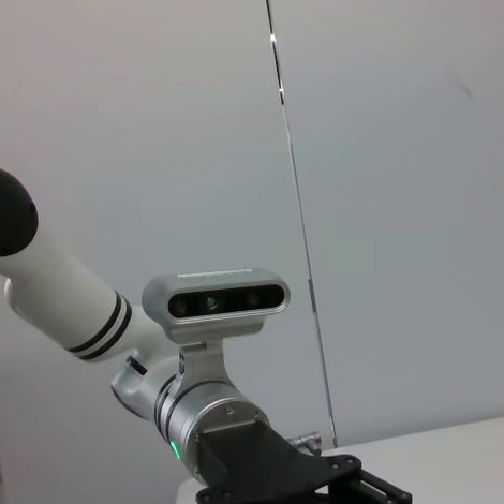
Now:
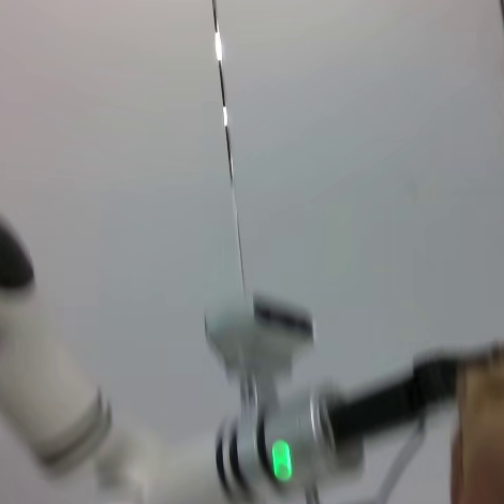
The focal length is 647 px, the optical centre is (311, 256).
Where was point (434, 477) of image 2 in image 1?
[494, 375]
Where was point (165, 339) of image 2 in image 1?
[225, 251]
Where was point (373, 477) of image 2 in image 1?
[434, 376]
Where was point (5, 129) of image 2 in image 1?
[55, 48]
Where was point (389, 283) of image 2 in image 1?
[445, 186]
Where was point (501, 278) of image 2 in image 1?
out of view
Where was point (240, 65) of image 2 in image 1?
out of view
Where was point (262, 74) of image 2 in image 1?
out of view
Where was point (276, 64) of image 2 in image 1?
out of view
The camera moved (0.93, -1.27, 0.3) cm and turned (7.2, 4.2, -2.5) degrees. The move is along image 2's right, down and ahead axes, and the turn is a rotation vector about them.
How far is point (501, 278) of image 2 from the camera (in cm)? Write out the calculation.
Same point in image 1: out of view, so can't triangulate
Depth by eye ≈ 87.5 cm
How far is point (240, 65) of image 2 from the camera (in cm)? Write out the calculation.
Same point in image 1: out of view, so can't triangulate
Depth by eye ≈ 84.3 cm
